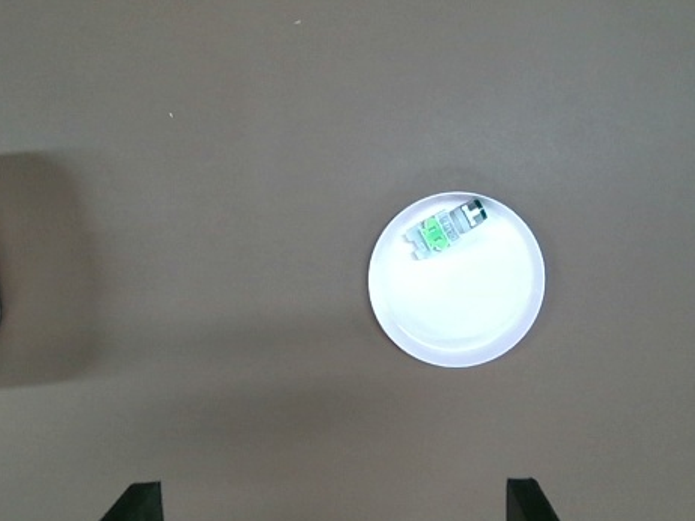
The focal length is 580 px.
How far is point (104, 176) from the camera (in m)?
0.634
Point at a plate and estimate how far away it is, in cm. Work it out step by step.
Pixel: (455, 307)
Opposite edges: (369, 279), (543, 279)
Size in pixels = 543 - 369 = 174 px
Physical size ≈ 18.4 cm
Distance from the camera = focal length × physical size / size in pixels = 580 × 18.4 / 174 = 61.3 cm
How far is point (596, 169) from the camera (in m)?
0.614
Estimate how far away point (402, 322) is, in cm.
63.2
